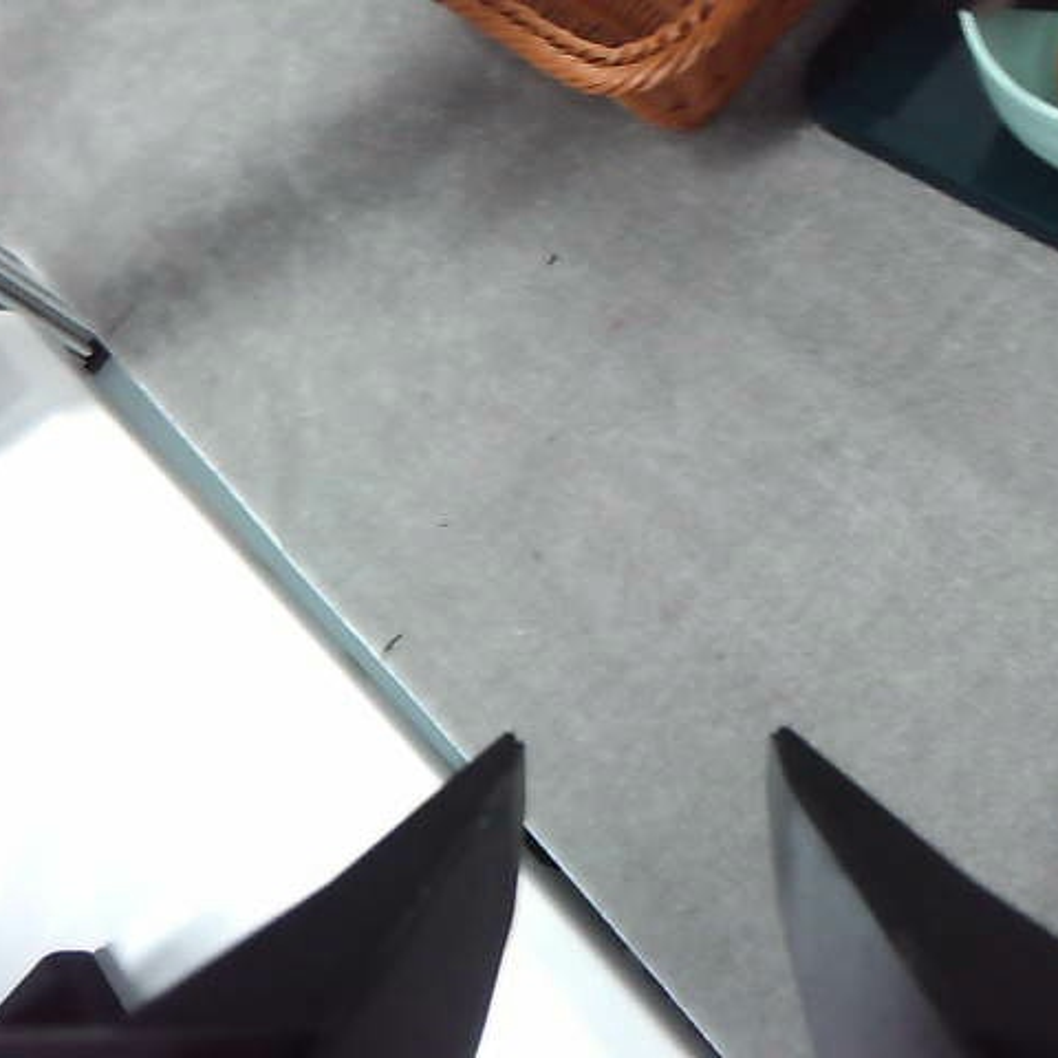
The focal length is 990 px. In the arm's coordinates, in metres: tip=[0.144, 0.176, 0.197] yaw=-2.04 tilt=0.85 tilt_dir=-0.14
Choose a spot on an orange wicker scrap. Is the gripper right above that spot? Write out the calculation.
Orange wicker scrap: at (671, 56)
Going straight down, the gripper lands at: (866, 882)
Gap right in the image ~ -0.030 m
Gap up in the image ~ 0.246 m
Image right, in the arm's axes = (cos(yaw), sin(yaw)) = (cos(-2.04), sin(-2.04)) = (-0.452, -0.892)
Image up, in the arm's axes = (-sin(yaw), cos(yaw)) = (0.892, -0.452)
Move = gap right * image right + gap up * image up = -0.030 * (-0.452, -0.892) + 0.246 * (0.892, -0.452) = (0.233, -0.084) m
Target = tip + move = (0.144, 0.176) + (0.233, -0.084) = (0.377, 0.092) m
Length of the move = sqrt(0.233**2 + (-0.084)**2) = 0.248 m
Lined up (within 0.02 m)? 0.248 >= 0.02, so no
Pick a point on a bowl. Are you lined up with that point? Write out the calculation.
Bowl: at (1012, 45)
Going straight down, the gripper lands at: (866, 882)
Gap right in the image ~ 0.073 m
Gap up in the image ~ 0.241 m
Image right, in the arm's axes = (cos(yaw), sin(yaw)) = (cos(-2.04), sin(-2.04)) = (-0.452, -0.892)
Image up, in the arm's axes = (-sin(yaw), cos(yaw)) = (0.892, -0.452)
Move = gap right * image right + gap up * image up = 0.073 * (-0.452, -0.892) + 0.241 * (0.892, -0.452) = (0.182, -0.174) m
Target = tip + move = (0.144, 0.176) + (0.182, -0.174) = (0.326, 0.002) m
Length of the move = sqrt(0.182**2 + (-0.174)**2) = 0.252 m
Lined up (within 0.02 m)? 0.252 >= 0.02, so no
